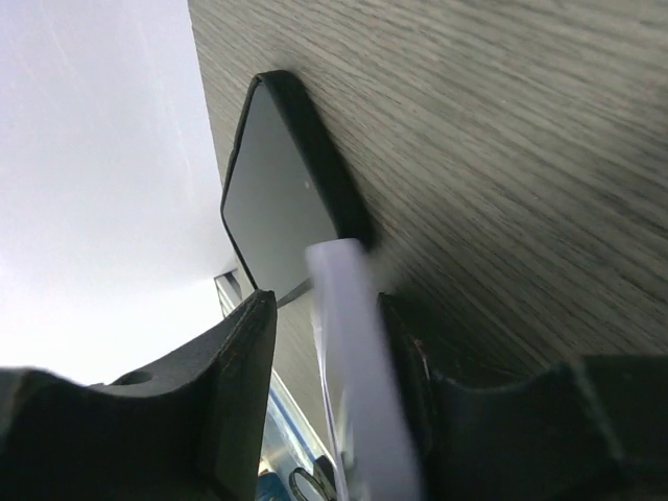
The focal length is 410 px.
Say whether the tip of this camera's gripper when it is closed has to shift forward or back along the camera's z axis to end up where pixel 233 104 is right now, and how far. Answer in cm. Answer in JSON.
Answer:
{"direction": "forward", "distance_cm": 5.5}

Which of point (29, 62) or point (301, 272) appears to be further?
point (29, 62)

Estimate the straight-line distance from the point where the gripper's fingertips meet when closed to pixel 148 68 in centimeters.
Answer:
22.6

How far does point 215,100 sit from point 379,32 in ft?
0.485

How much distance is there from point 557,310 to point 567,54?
0.169 ft

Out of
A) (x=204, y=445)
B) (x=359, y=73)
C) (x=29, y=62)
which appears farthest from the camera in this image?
(x=29, y=62)

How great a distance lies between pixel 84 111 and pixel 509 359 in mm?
294

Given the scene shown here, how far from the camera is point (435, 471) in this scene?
0.073m

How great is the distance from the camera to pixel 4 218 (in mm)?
285

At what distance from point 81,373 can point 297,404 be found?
24.3 cm

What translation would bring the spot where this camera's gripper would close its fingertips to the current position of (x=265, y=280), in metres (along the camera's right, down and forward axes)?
(-0.037, -0.002, 0.091)

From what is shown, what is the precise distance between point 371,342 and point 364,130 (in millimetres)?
62

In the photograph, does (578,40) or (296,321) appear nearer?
(578,40)

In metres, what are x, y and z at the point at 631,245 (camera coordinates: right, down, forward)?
(0.052, -0.001, 0.070)

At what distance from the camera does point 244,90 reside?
184mm

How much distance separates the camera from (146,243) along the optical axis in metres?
0.368

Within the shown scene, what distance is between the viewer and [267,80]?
0.457 ft

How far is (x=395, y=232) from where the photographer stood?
0.426ft

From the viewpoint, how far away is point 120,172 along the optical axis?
12.25 inches

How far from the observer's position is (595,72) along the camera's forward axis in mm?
65

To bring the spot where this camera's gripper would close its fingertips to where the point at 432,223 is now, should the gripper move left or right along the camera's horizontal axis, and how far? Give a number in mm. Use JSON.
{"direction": "right", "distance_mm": 30}

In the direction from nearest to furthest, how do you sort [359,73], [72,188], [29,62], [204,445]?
[204,445] → [359,73] → [29,62] → [72,188]

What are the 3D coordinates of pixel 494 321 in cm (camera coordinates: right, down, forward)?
(4.2, 1.8, 10.7)

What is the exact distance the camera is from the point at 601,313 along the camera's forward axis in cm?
8.0

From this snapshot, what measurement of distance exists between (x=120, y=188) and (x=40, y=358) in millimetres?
197

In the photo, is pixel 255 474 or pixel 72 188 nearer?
pixel 255 474

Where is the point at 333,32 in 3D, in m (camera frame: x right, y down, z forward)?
(0.000, -0.063, 0.116)
